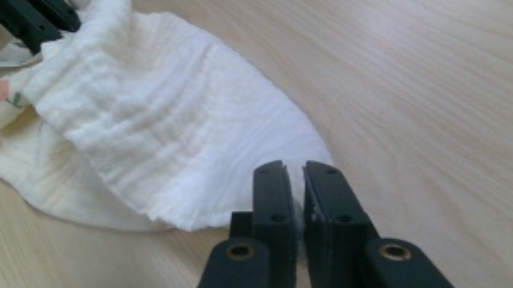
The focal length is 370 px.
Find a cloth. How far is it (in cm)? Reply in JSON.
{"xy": [130, 130], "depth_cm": 16.2}
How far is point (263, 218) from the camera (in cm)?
7.9
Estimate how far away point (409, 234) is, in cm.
15.4
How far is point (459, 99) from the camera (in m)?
0.19
